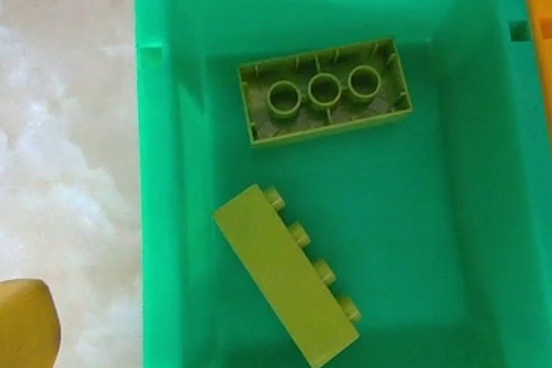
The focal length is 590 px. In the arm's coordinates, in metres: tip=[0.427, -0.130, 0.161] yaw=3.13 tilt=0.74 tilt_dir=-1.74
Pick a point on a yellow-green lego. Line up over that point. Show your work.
Yellow-green lego: at (295, 282)
Going straight down, the gripper lands at: (301, 287)
Offset right in the picture ≈ -0.002 m
Offset up in the picture ≈ 0.002 m
Picture right, in the arm's axes = (cos(yaw), sin(yaw)) = (cos(3.13), sin(3.13)) = (-1.000, 0.012)
Picture up, in the arm's axes = (-sin(yaw), cos(yaw)) = (-0.012, -1.000)
Move = offset right × picture right + offset up × picture up = -0.002 × (-1.000, 0.012) + 0.002 × (-0.012, -1.000) = (0.002, -0.002) m
Target = tip + move = (0.427, -0.130) + (0.002, -0.002) = (0.429, -0.132) m
Length of the move = √(0.002² + (-0.002)²) = 0.003 m
Lined up before moving (within 0.02 m)? 0.003 < 0.02, so yes
